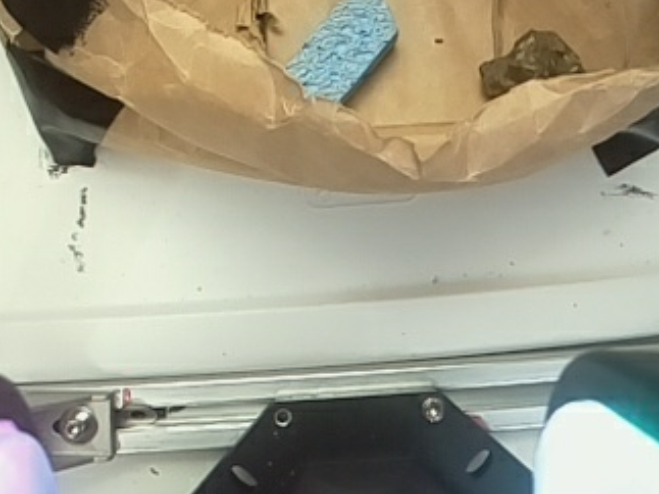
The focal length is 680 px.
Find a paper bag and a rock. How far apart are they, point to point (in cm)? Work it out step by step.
Paper bag: at (160, 96), depth ≈ 18.0 cm
Rock: at (529, 62), depth ≈ 27.6 cm
Gap in the image plane ≈ 13.9 cm
Depth gap = 27.6 - 18.0 = 9.6 cm
Straight-line distance = sqrt(gap in the image plane^2 + depth gap^2) = sqrt(13.9^2 + 9.6^2) = 16.9 cm
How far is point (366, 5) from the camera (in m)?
0.28
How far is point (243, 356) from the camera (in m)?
0.29
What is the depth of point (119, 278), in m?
0.29
